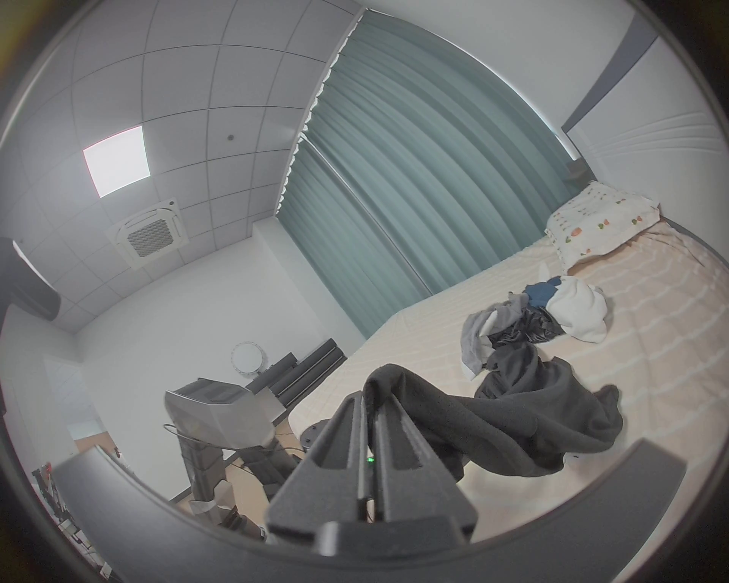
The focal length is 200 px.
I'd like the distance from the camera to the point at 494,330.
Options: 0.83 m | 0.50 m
0.50 m
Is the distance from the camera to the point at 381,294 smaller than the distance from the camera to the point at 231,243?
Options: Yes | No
Yes
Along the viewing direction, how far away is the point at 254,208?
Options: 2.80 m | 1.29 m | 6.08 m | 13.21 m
2.80 m
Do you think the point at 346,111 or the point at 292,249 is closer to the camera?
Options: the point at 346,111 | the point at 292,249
the point at 346,111
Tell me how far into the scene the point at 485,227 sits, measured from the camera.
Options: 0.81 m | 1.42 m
1.42 m
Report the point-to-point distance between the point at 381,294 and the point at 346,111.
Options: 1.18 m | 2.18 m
2.18 m
